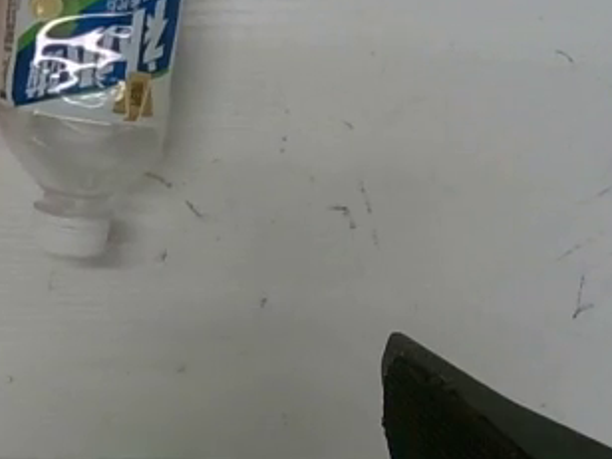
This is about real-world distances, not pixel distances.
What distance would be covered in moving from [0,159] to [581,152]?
0.26 m

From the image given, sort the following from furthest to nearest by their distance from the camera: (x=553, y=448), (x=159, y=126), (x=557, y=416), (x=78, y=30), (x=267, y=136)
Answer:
1. (x=557, y=416)
2. (x=267, y=136)
3. (x=159, y=126)
4. (x=78, y=30)
5. (x=553, y=448)

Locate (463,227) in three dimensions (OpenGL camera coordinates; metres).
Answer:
(0.071, 0.001, -0.371)

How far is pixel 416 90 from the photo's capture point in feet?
1.16

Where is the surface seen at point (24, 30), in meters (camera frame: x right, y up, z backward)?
(-0.099, 0.070, -0.266)

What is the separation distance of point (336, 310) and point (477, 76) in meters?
0.12

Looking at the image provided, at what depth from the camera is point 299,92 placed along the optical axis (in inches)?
13.67

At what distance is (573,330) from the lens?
1.277ft

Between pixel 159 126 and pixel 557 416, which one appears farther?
pixel 557 416

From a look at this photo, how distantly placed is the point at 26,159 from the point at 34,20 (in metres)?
0.06

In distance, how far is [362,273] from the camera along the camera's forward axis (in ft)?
1.21

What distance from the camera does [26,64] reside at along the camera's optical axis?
267mm

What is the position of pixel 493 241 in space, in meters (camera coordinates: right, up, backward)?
(0.085, -0.006, -0.374)

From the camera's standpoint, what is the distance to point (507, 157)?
367 mm

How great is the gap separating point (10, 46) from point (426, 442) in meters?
0.22

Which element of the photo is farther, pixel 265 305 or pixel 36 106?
pixel 265 305

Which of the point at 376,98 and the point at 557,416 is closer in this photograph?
the point at 376,98

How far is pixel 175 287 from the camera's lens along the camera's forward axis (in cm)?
35.7

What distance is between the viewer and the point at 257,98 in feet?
1.13

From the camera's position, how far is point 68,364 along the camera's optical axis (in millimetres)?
358

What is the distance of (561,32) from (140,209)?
0.20 metres

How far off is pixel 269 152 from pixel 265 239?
0.04 m

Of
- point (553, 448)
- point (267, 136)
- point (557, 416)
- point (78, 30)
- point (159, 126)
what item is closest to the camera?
point (553, 448)
